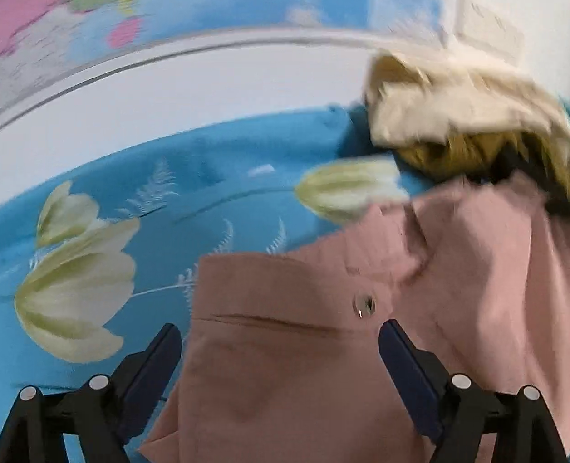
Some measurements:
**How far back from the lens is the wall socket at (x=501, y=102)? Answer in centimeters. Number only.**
No wall socket in view

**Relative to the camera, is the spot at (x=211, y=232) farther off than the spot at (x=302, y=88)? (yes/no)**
No

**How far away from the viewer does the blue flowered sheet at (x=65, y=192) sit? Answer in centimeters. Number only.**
25.6

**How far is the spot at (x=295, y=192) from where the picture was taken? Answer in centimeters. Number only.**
28.0

